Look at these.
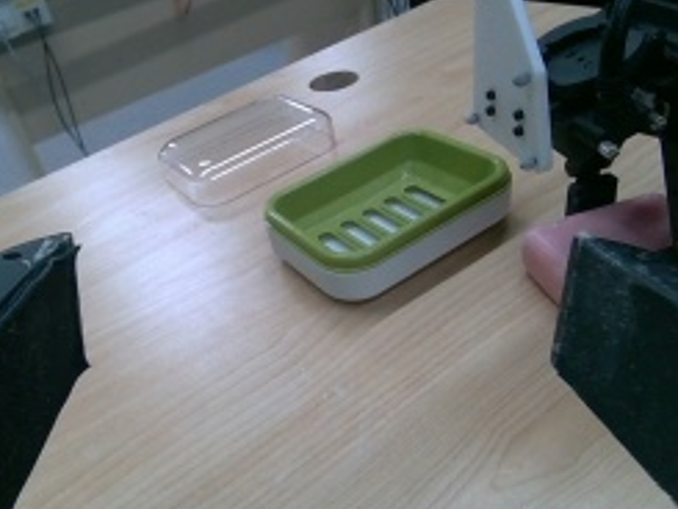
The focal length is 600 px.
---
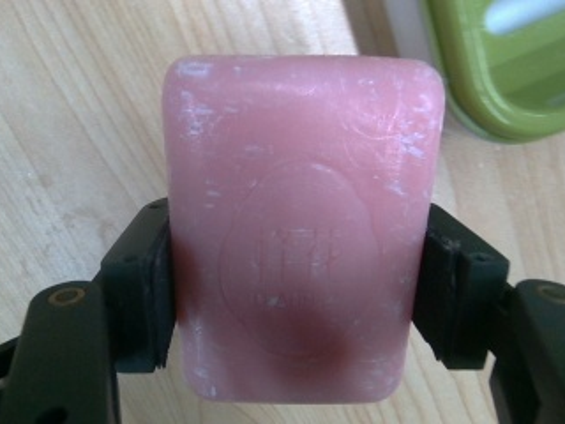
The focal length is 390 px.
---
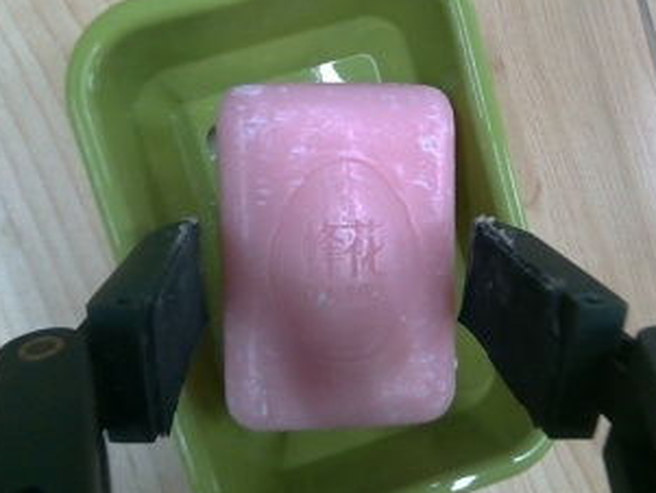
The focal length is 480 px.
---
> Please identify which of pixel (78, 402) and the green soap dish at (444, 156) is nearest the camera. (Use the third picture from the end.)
pixel (78, 402)
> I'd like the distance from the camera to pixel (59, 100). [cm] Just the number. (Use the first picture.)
147.6
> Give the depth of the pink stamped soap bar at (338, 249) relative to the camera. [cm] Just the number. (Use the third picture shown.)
8.2
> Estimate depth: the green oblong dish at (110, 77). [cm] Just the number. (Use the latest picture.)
9.9
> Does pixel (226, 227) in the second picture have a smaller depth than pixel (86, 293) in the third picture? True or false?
True
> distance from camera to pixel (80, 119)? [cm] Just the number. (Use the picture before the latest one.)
11.4
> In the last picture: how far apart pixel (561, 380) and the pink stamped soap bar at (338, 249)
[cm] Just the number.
3.9
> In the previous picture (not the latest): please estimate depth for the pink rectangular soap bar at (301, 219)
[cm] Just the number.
6.2
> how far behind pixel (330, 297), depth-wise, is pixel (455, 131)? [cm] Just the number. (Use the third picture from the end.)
12.9
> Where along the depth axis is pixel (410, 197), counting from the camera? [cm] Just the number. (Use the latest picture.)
8.4
